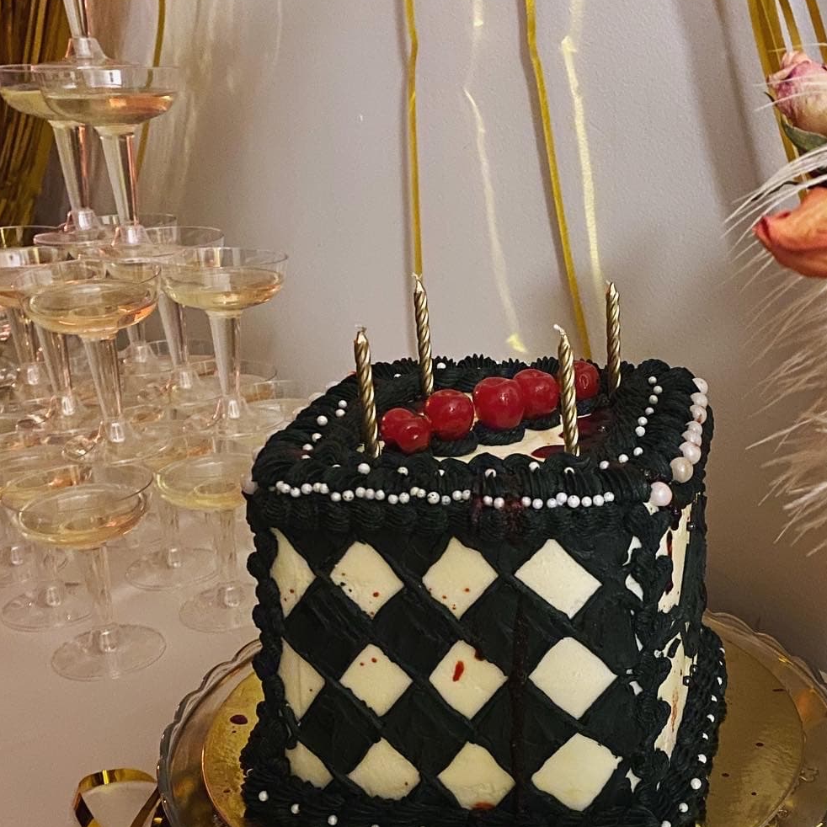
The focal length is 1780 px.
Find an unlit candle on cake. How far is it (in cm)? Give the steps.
Pixel: (367, 395)
Edge pixels: (360, 328), (375, 458)
Span in the image = sqrt((375 - 360)**2 + (458 - 328)**2) = 131 px
Actual span ~ 5.5 cm
Distance = focal length * actual span / span in the image = 1780 * 5.5 / 131 = 74.7 cm
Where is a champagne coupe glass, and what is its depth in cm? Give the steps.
Pixel: (91, 540)
Edge pixels: (89, 471), (108, 678)
Span in the image = sqrt((108 - 89)**2 + (678 - 471)**2) = 208 px
Actual span ~ 11.8 cm
Distance = focal length * actual span / span in the image = 1780 * 11.8 / 208 = 101.0 cm
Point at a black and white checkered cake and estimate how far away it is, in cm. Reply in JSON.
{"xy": [485, 631], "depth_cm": 71.9}
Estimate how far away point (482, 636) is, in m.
0.72
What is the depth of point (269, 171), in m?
1.29
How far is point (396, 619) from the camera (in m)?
0.72
